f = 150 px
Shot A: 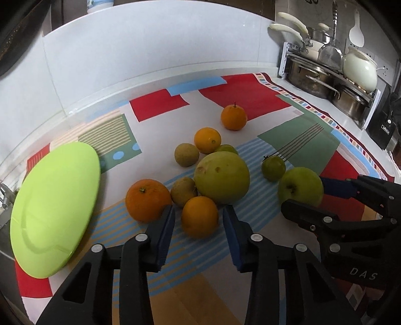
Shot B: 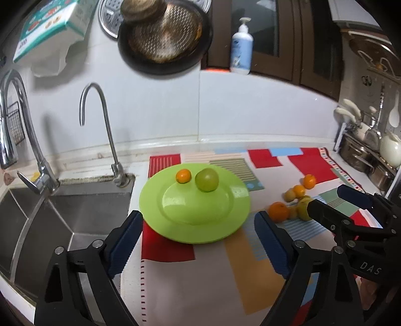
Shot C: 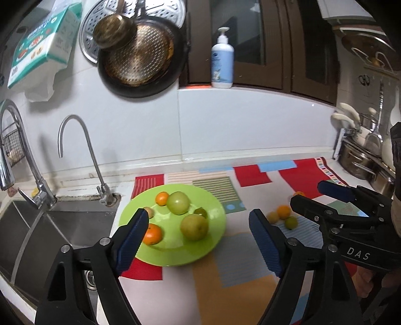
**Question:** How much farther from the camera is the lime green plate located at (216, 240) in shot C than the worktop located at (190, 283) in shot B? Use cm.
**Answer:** 8 centimetres.

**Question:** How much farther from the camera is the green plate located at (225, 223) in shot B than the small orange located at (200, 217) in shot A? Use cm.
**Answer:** 14 centimetres.

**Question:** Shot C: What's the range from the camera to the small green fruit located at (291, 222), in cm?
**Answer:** 26 centimetres.

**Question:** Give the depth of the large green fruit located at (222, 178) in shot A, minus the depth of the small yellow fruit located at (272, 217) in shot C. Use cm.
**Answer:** -17 centimetres.

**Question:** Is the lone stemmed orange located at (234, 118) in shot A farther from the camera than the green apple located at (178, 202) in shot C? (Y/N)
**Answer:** N.

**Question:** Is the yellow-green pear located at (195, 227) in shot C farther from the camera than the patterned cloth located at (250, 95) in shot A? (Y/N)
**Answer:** N.

